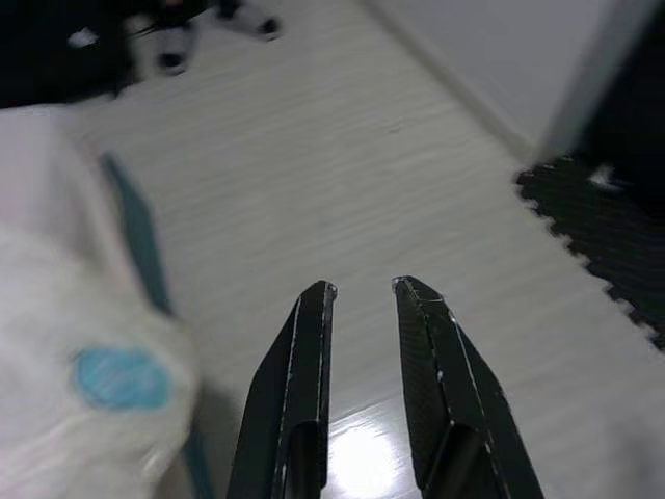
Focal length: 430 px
Input: does the point at (x=429, y=385) exceed 3.8 centimetres in distance from the camera
(A) Yes
(B) No
Output: A
Input: Say the depth of the point at (x=110, y=387).
(A) 39.9 centimetres
(B) 70.3 centimetres
Output: A
Input: Depth to the point at (x=485, y=194), please.
(A) 23.4 centimetres
(B) 94.2 centimetres
(C) 189.0 centimetres
(D) 46.9 centimetres
Output: B
Input: distance camera the point at (x=640, y=422)
(A) 75.8 centimetres
(B) 114.0 centimetres
Output: A
Input: How far does the camera sit from the point at (x=592, y=436)?
(A) 75.5 centimetres
(B) 39.6 centimetres
Output: A
Input: Is it more than 200 centimetres from the camera to the point at (x=363, y=413)?
(A) No
(B) Yes
Output: A
Input: Camera-to-point at (x=111, y=408) range?
(A) 9.3 centimetres
(B) 24.1 centimetres
(C) 38.8 centimetres
(D) 14.9 centimetres
Output: C
